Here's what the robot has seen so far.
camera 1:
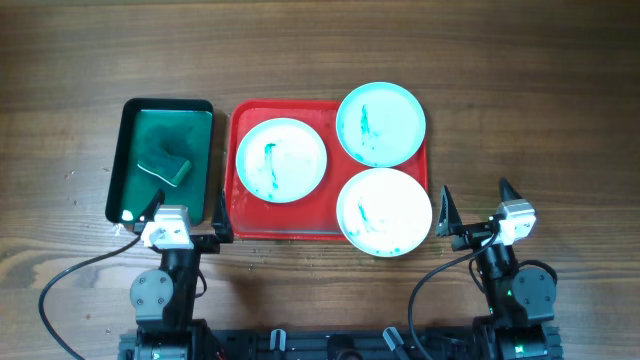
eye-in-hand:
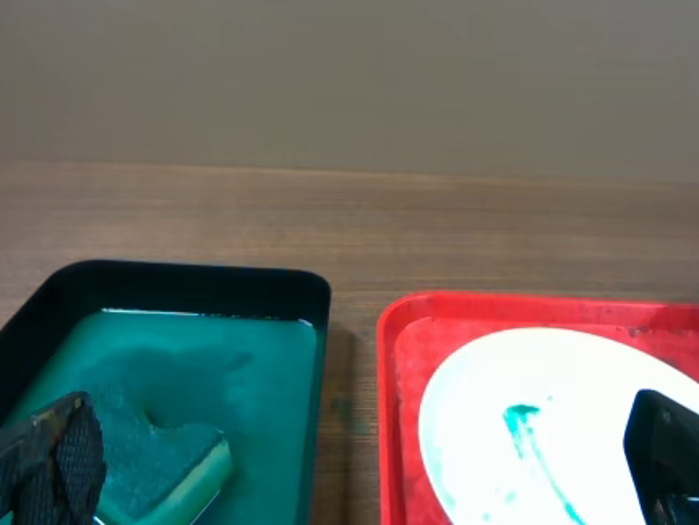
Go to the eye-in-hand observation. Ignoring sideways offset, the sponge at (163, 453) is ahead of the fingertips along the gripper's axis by 4.0 inches.
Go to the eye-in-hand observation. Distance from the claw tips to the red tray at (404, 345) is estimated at 10.5 inches.
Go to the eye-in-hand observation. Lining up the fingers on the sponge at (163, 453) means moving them 3.7 inches to the left and 4.9 inches down.
